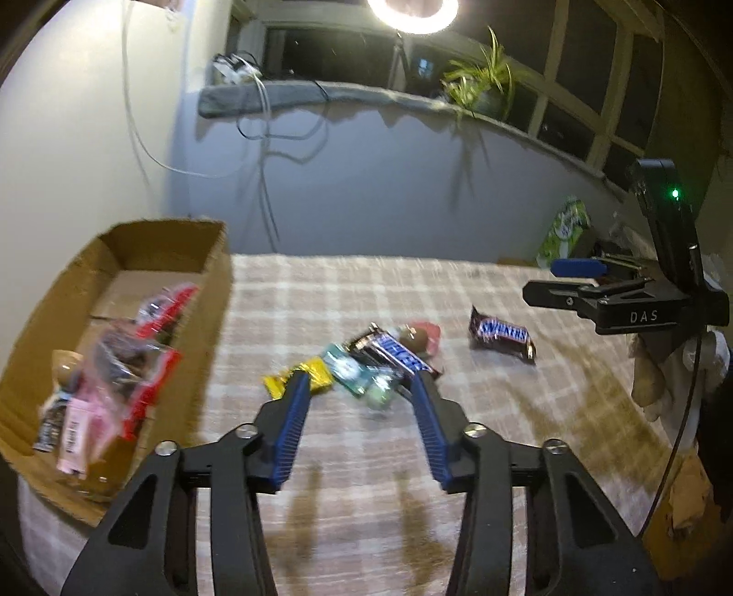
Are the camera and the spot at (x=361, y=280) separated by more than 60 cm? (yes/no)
No.
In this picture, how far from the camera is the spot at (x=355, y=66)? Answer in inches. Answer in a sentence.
The camera is separated from the spot at (x=355, y=66) by 21.6 in.
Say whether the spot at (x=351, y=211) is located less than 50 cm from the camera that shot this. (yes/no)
No.
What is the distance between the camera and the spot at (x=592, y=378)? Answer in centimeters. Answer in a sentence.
The spot at (x=592, y=378) sits 24.1 cm from the camera.
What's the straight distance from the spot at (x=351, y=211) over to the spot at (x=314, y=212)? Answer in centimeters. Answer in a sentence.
The spot at (x=351, y=211) and the spot at (x=314, y=212) sit about 9.5 cm from each other.
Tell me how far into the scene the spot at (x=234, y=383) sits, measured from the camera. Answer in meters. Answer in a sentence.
The spot at (x=234, y=383) appears at a camera distance of 0.190 m.
